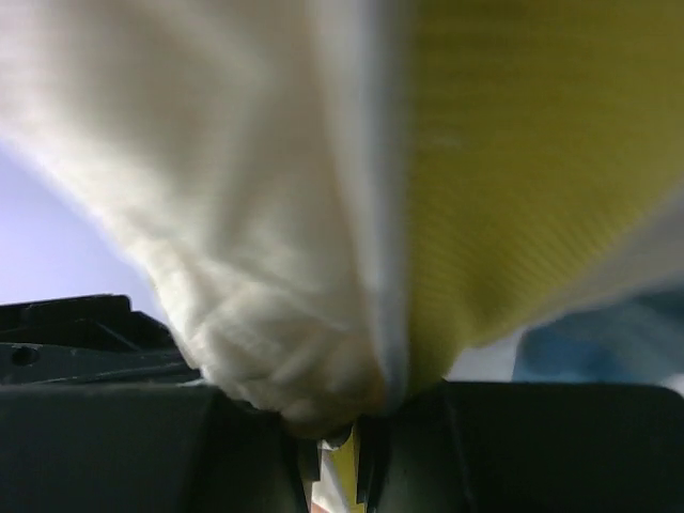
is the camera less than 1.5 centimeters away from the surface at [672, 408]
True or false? false
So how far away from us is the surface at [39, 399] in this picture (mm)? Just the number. 33
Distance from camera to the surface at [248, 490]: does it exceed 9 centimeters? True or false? false
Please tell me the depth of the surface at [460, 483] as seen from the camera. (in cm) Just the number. 2.9
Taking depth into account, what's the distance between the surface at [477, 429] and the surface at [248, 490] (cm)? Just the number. 2.2
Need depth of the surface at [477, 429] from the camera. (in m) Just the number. 0.031
